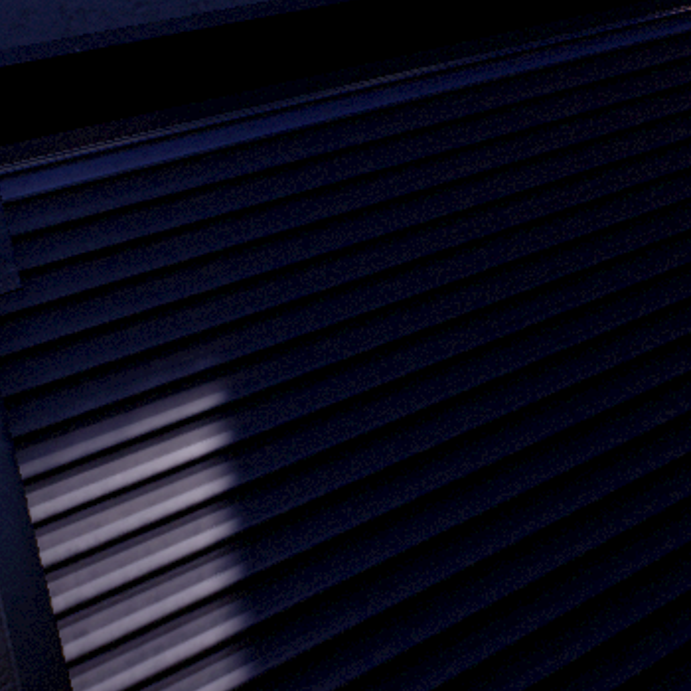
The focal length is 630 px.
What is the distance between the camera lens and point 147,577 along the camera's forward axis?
216cm

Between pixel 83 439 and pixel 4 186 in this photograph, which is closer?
pixel 83 439

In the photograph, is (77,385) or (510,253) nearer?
(77,385)

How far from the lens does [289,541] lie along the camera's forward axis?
2215mm

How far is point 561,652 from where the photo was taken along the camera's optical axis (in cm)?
221

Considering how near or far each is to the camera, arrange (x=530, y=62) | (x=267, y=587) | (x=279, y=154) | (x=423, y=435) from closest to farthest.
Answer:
(x=267, y=587) → (x=423, y=435) → (x=279, y=154) → (x=530, y=62)

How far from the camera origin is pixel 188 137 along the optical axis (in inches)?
98.7

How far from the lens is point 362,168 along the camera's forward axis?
2521 mm

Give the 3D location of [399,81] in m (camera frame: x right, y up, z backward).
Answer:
(0.25, 1.18, -2.67)

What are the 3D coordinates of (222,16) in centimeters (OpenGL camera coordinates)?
(-44, 120, -223)

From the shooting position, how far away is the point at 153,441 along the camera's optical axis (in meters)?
2.24

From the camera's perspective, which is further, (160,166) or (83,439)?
(160,166)

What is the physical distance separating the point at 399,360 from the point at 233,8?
1434 millimetres

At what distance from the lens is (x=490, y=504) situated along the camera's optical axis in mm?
2293

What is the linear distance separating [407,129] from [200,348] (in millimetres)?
1225

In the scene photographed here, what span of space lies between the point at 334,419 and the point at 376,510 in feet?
1.11

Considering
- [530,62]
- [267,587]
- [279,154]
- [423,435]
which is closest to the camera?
[267,587]

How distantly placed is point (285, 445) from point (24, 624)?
835mm

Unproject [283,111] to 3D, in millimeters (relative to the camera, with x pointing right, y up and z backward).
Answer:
(-252, 987, -2579)

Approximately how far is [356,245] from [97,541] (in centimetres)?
130

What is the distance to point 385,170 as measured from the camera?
2.53m

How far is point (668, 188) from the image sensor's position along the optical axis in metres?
2.64

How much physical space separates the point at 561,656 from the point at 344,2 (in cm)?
247
